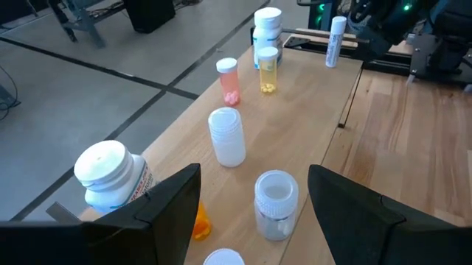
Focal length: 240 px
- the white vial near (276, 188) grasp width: 29 mm
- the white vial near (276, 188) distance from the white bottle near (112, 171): 119 mm
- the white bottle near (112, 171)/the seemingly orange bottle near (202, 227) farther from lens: the seemingly orange bottle
